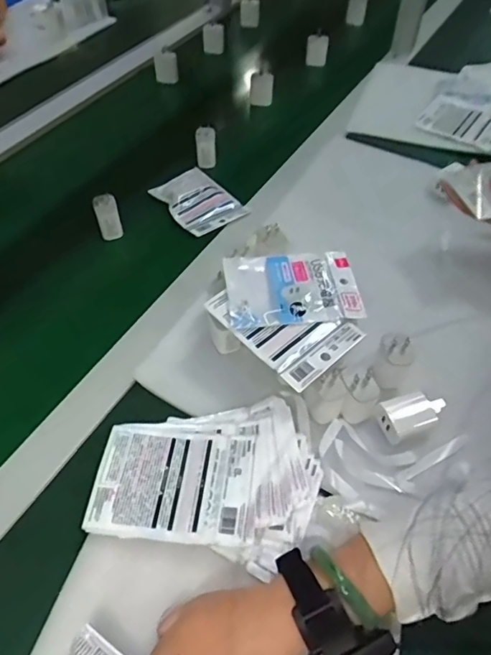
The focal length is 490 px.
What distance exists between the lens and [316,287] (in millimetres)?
514

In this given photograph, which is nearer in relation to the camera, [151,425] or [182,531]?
[182,531]

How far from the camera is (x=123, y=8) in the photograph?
1274 millimetres

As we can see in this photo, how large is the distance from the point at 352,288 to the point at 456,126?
531mm

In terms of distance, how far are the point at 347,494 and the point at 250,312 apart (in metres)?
0.194

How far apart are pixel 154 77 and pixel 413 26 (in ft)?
1.792

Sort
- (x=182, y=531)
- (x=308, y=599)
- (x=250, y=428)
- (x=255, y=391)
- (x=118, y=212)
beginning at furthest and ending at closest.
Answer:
1. (x=118, y=212)
2. (x=255, y=391)
3. (x=250, y=428)
4. (x=182, y=531)
5. (x=308, y=599)

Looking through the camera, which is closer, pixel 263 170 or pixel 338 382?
pixel 338 382

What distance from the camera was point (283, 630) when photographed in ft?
1.100

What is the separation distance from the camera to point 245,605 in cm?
34.9

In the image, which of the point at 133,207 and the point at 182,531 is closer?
the point at 182,531

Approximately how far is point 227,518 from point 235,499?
0.056ft

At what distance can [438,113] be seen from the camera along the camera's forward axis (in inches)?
34.54

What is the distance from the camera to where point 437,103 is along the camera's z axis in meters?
0.870

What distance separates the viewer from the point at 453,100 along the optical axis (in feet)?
2.784

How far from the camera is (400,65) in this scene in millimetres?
981

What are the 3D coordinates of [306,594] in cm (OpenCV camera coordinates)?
(4.4, 19.0, 34.9)

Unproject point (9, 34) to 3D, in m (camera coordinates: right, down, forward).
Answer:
(-0.500, -0.620, 1.040)

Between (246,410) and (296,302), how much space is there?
12.1 cm

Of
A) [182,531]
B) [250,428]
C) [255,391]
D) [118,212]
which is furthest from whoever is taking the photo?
[118,212]

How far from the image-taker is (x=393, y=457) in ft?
1.544

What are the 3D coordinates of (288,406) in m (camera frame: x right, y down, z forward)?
(0.042, 0.078, 0.487)

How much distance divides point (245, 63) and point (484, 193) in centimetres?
84.9
